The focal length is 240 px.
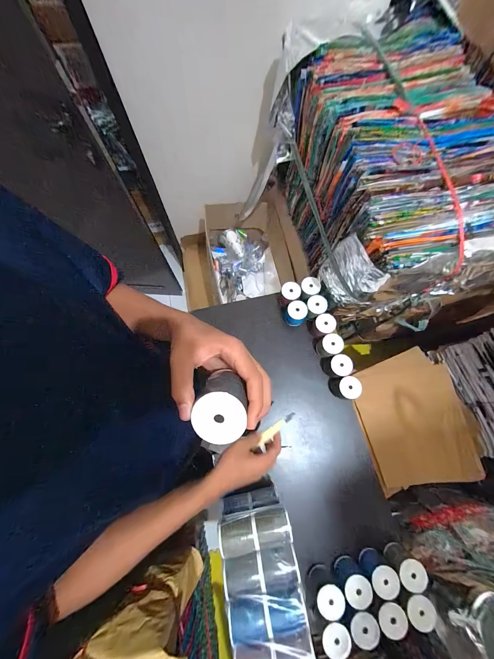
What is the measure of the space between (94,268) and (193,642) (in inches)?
45.05

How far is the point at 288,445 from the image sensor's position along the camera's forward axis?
0.615 m

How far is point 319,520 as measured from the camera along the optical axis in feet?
1.856

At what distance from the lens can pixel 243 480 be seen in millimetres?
421

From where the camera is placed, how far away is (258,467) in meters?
0.431

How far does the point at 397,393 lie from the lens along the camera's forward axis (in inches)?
31.43

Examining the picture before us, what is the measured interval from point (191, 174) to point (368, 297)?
31.02 inches

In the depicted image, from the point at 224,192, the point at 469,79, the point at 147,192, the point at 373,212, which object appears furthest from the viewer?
the point at 147,192

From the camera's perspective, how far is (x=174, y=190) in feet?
3.261

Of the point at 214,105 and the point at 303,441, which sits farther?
the point at 303,441

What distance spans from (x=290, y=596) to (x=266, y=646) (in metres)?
0.077

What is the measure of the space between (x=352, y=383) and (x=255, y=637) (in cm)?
49.4

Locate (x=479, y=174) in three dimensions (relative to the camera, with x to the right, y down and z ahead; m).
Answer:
(0.446, -0.298, 0.455)

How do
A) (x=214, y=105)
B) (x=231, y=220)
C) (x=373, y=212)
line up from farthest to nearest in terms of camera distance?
(x=231, y=220), (x=373, y=212), (x=214, y=105)

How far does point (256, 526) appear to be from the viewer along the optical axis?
1.402 ft

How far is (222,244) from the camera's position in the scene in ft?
3.936

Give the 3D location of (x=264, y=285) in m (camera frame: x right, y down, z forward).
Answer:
(0.078, -0.199, 1.074)

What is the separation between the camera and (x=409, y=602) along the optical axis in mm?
488

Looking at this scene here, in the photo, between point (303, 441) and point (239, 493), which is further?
point (303, 441)

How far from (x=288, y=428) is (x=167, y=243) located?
1.390 m

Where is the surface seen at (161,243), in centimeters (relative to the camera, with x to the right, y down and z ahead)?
(-56.7, -57.5, 157.9)

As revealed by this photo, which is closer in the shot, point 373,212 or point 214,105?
point 214,105

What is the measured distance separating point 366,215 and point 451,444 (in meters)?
0.774
